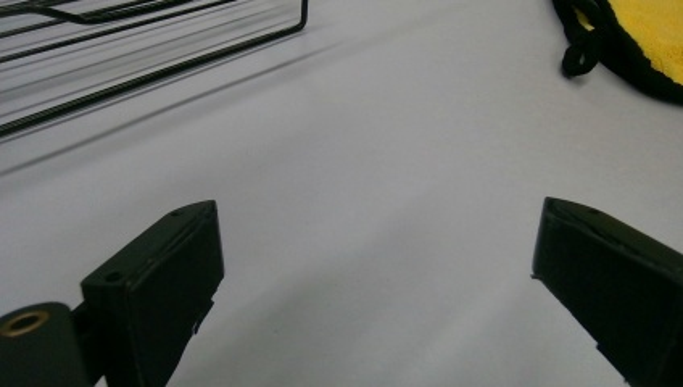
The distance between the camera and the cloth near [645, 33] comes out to 0.24 m.
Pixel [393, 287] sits 0.14 m from the camera.
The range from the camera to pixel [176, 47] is 0.22 m.
